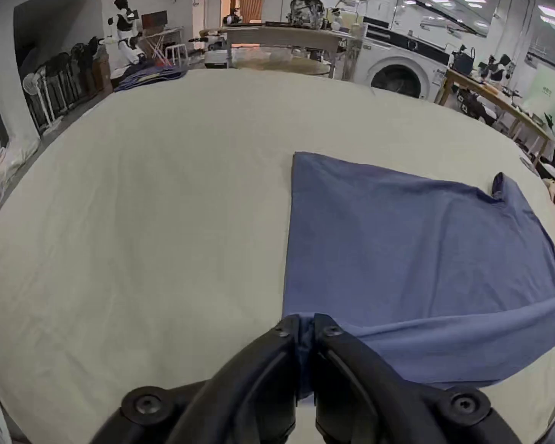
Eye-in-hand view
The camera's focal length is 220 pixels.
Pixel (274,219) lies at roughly 26.9 cm from the camera.
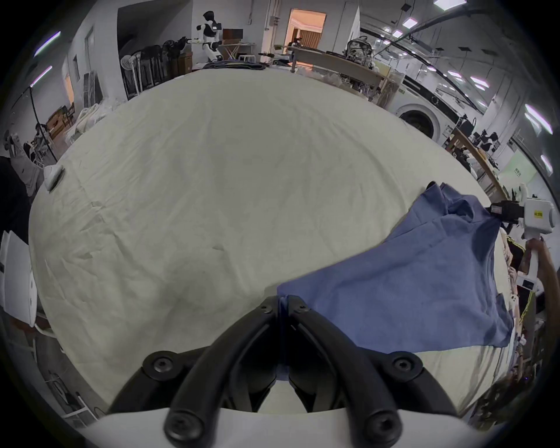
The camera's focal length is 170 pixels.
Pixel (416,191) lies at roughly 25.6 cm from the camera.
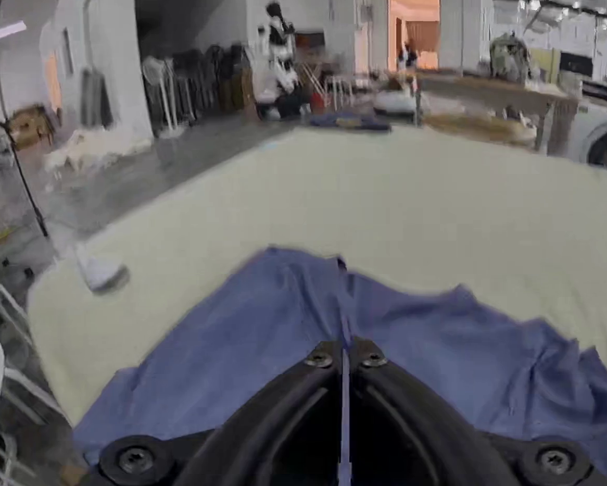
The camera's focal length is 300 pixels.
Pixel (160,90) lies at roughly 333.7 cm from the camera.
